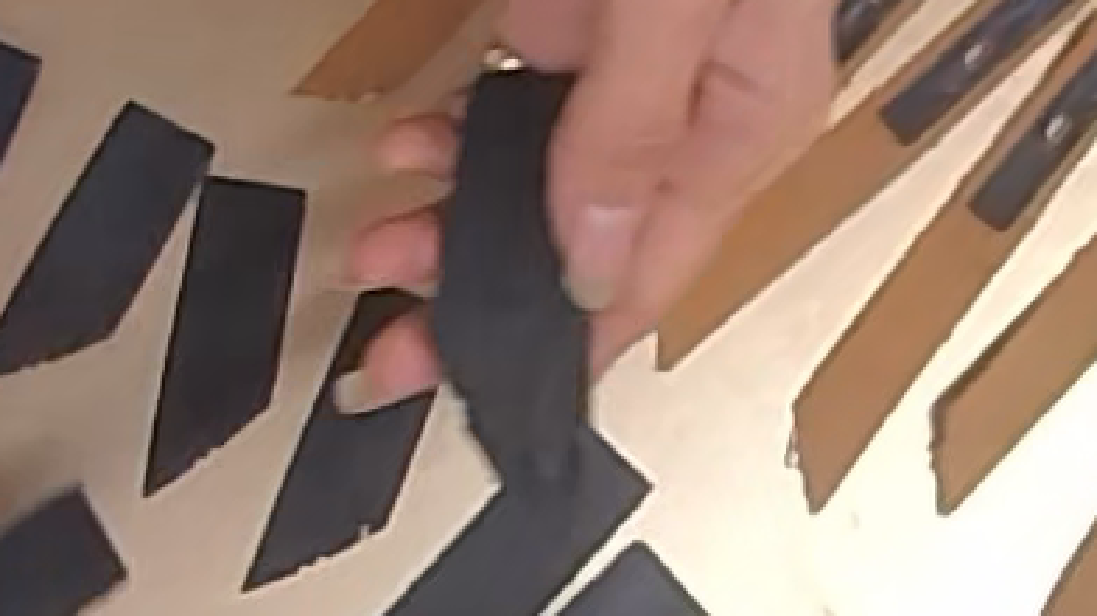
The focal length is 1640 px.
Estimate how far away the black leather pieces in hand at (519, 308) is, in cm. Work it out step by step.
Opposite edges: (491, 69), (525, 502)
Actual span ≈ 7.6 cm
Apparent span = √((525 - 491)² + (502 - 69)²) = 434 px
Distance from the camera = focal length × actual span / apparent span = 1640 × 7.6 / 434 = 28.7 cm
